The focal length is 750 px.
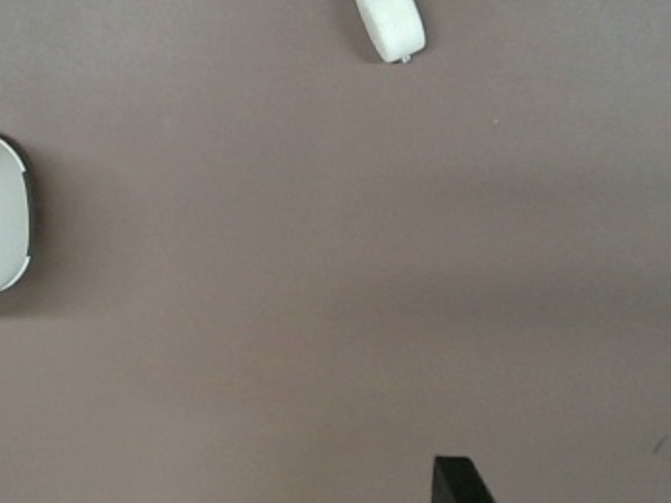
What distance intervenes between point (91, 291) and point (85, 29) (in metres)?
0.216

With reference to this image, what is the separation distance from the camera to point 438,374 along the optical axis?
2.134 feet

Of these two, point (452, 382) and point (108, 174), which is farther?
point (452, 382)

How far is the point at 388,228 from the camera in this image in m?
0.620

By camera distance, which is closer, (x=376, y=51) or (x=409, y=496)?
(x=376, y=51)

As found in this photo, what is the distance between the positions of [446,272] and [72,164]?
320 mm

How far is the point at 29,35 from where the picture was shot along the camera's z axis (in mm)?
567

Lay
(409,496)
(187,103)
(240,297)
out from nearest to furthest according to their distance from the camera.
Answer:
1. (187,103)
2. (240,297)
3. (409,496)

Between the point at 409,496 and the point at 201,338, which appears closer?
the point at 201,338

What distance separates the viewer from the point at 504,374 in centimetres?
65.4

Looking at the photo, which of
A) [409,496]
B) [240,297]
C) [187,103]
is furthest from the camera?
[409,496]

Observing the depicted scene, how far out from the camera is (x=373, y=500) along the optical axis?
2.207 ft

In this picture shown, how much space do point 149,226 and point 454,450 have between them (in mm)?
324

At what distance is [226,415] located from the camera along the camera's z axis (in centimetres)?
64.7

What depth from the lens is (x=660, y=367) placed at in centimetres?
66.1

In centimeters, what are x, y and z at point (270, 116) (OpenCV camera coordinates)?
(-5.2, -10.8, 59.4)

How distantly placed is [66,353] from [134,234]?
12.2 cm

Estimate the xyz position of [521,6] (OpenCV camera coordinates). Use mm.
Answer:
(143, -191, 588)

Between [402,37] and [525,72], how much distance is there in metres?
0.112

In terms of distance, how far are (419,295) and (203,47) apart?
26.9 cm

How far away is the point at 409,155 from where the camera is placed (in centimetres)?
60.8

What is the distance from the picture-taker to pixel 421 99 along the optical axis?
599mm

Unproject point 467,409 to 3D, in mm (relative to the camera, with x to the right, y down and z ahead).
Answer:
(111, 134, 659)
